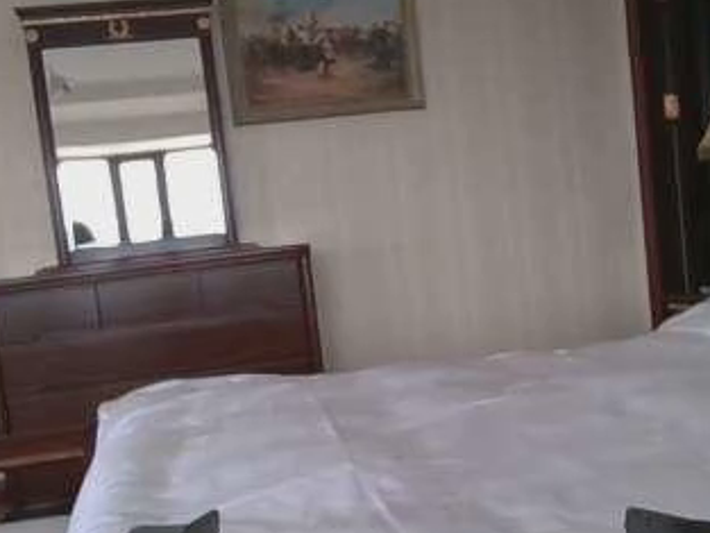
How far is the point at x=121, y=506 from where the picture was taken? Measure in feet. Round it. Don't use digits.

three feet

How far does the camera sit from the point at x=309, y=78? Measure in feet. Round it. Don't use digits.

twelve feet

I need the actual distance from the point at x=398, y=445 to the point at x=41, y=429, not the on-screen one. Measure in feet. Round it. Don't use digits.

eight feet

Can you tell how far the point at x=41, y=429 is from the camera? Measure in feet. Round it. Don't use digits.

ten feet

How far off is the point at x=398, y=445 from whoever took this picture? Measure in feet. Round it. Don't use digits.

four feet

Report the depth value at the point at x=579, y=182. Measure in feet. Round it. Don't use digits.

thirteen feet

